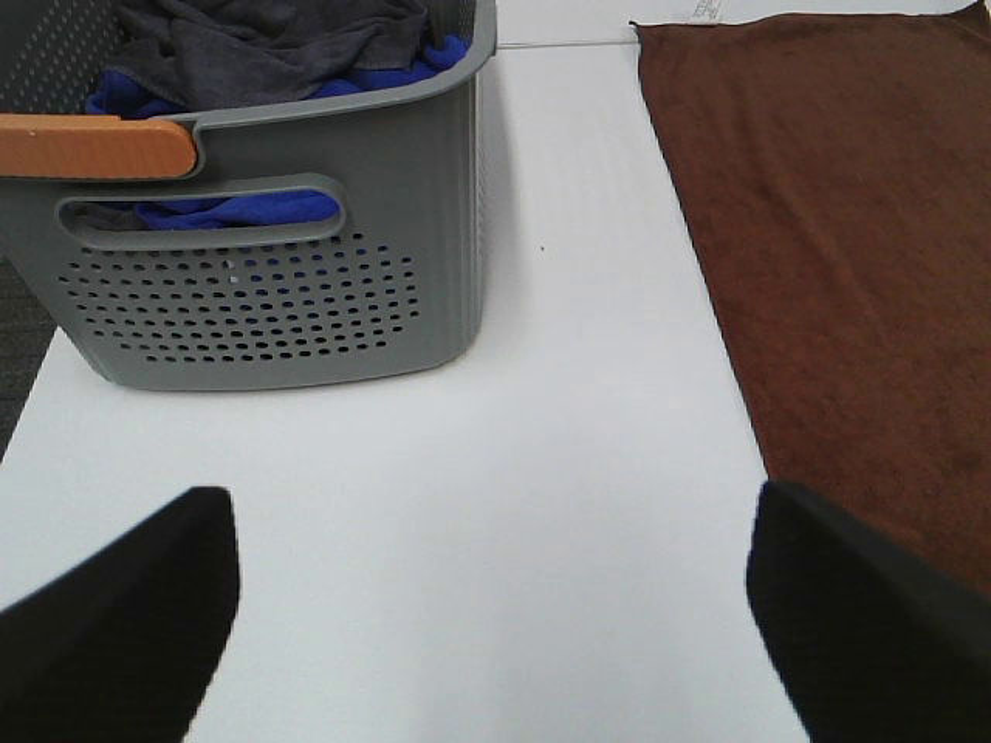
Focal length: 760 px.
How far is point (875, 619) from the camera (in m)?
0.09
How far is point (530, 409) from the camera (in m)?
0.44
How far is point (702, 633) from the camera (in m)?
0.35
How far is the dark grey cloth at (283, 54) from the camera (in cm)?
52.1
